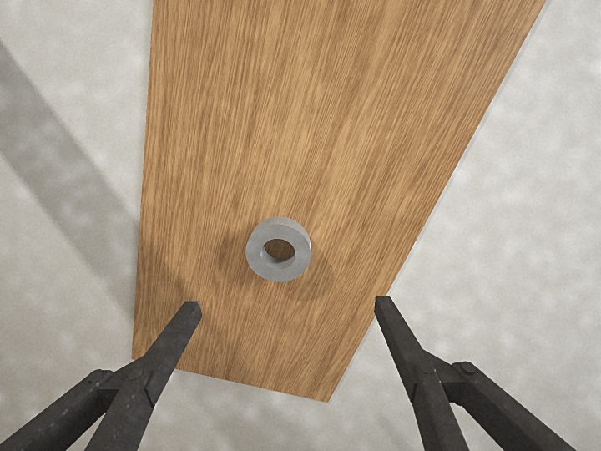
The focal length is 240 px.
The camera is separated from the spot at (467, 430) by 0.351 m.
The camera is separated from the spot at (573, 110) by 0.194 m.
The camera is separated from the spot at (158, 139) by 0.205 m.
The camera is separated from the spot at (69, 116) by 0.202 m.
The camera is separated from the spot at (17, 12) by 0.177 m.
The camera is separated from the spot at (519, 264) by 0.247 m.
